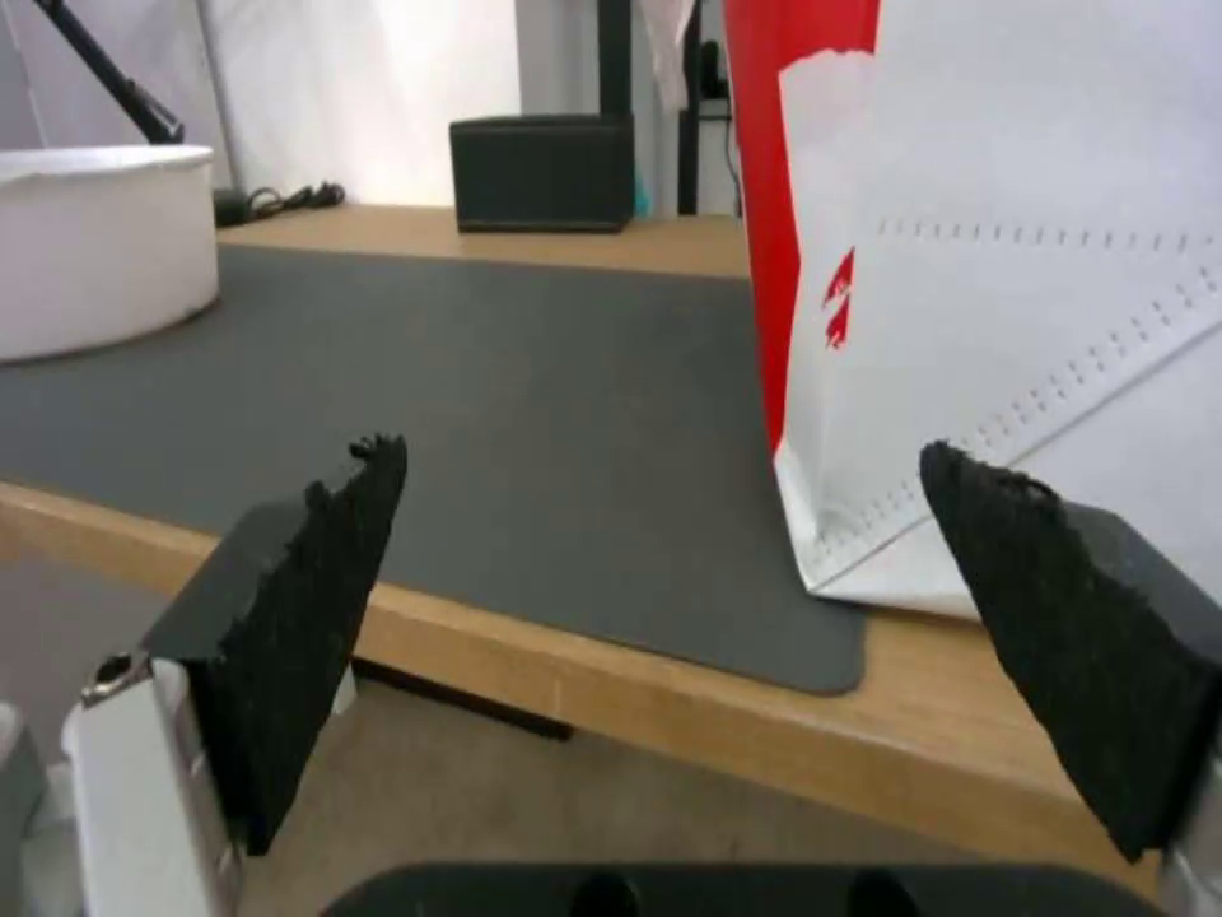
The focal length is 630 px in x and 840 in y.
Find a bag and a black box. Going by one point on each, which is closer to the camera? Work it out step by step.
Bag: at (982, 182), depth ≈ 18.0 cm
Black box: at (532, 173), depth ≈ 72.8 cm
Comparison: 18.0 < 72.8
Answer: bag
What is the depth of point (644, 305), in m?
0.540
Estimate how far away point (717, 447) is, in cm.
35.1
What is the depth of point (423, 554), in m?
0.289
